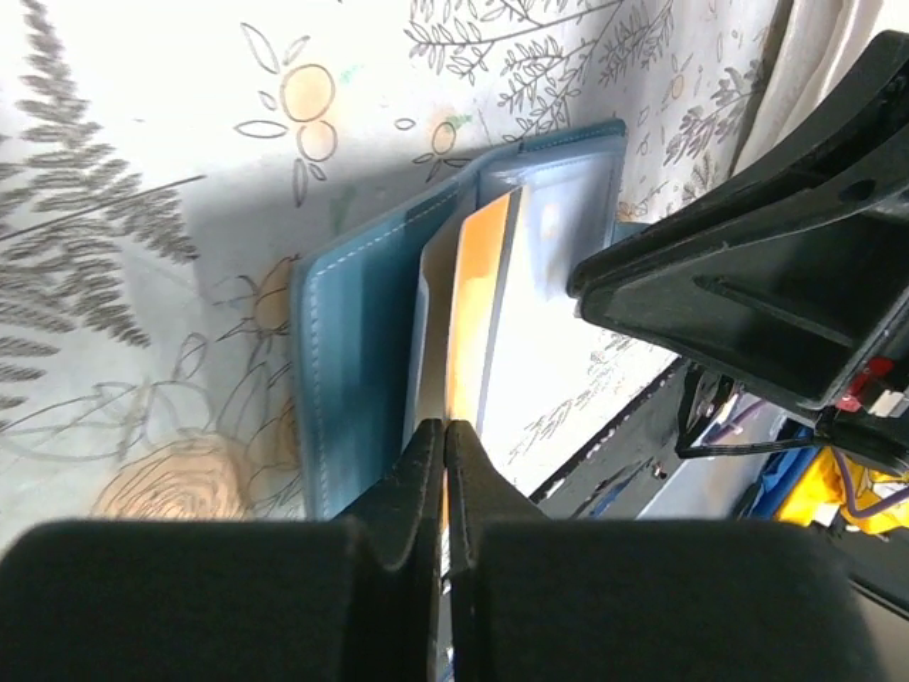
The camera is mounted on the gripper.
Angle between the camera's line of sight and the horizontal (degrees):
36°
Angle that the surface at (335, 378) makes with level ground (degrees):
5°
